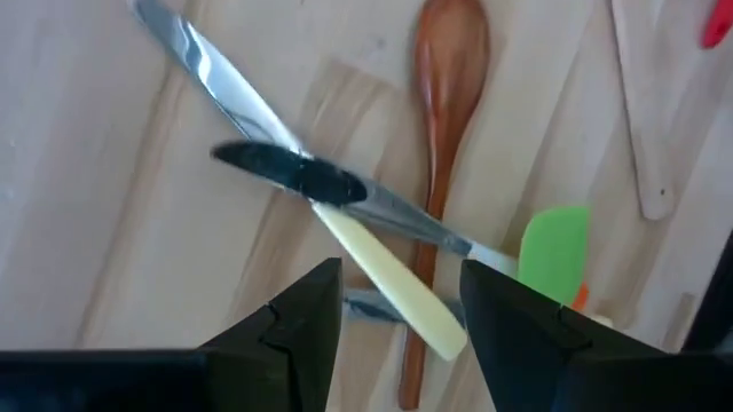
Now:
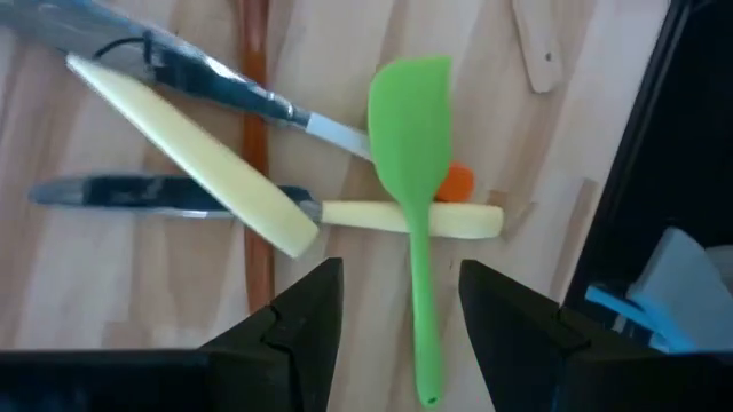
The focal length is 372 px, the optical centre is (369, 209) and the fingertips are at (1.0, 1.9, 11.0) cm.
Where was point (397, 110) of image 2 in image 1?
[546, 246]
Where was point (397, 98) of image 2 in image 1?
[547, 238]
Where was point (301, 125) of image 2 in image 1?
[465, 252]
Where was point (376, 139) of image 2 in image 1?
[524, 266]
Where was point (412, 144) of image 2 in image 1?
[554, 273]
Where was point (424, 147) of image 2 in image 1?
[562, 275]
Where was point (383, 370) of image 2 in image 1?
out of view
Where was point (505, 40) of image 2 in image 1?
[624, 174]
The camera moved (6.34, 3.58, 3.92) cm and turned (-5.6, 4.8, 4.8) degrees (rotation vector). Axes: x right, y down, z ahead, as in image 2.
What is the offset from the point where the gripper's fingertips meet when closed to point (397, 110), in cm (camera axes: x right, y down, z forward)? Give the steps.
Same point in image 1: (546, 246)
Lens distortion: small
Corrected for the turn = (546, 246) rotated by (5.6, -4.8, -4.8) degrees = (510, 196)
Shift in x = 510 − 397 = 113 px
Pixels from centre = 510 − 369 = 141 px
Depth = (focal length × move right − pixels from centre × move ahead) / shift = (372 × 6.34 − 141 × 3.92) / 113 = (2358.48 − 552.72) / 113 = 1805.76 / 113 = 16.0 cm
Right of the camera = (x − centre x) × depth / focal length = (397 − 369) × 16.0 / 372 = 1.2 cm
Down from the camera = (y − centre y) × depth / focal length = (110 − 209) × 16.0 / 372 = -4.3 cm
From the fingertips = (right, down, depth) − fingertips = (1.2, -4.3, 16.0) − (1.0, 1.9, 11.0) = (0.2, -6.2, 5.0) cm
Between the fingers? no
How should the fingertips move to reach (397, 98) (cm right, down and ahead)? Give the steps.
Same point in image 1: (547, 238)
Lens distortion: small
Corrected for the turn = (547, 238) rotated by (5.6, -4.8, -4.8) degrees = (510, 188)
Shift in x = 510 − 397 = 113 px
Pixels from centre = 510 − 369 = 141 px
Depth = (focal length × move right − pixels from centre × move ahead) / shift = (372 × 6.34 − 141 × 3.92) / 113 = (2358.48 − 552.72) / 113 = 1805.76 / 113 = 16.0 cm
Right of the camera = (x − centre x) × depth / focal length = (397 − 369) × 16.0 / 372 = 1.2 cm
Down from the camera = (y − centre y) × depth / focal length = (98 − 209) × 16.0 / 372 = -4.8 cm
From the fingertips = (right, down, depth) − fingertips = (1.2, -4.8, 16.0) − (1.0, 1.9, 11.0) = (0.2, -6.7, 5.0) cm
Between the fingers? no
